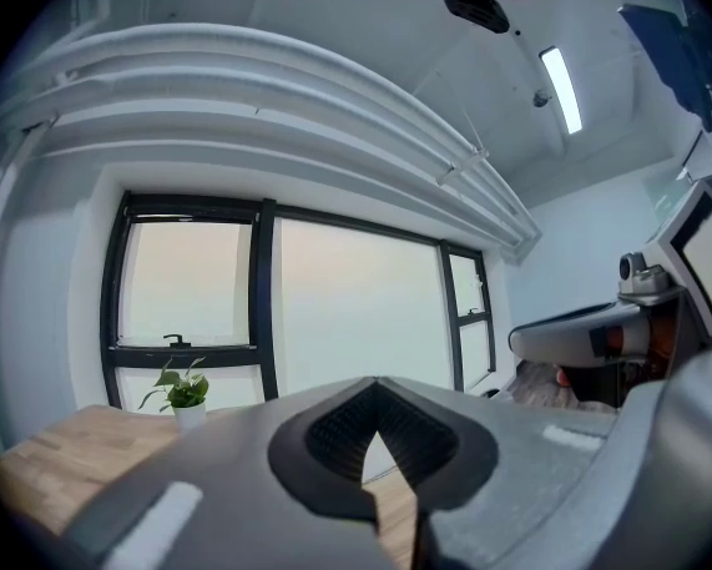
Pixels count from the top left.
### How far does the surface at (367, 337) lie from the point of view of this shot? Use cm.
~130 cm

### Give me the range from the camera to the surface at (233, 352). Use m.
~0.86 m

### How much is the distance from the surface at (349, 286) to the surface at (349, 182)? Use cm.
~67 cm

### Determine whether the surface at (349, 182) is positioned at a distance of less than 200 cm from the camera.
yes

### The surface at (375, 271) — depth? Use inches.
~57 in

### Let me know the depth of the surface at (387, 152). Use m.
~0.97 m

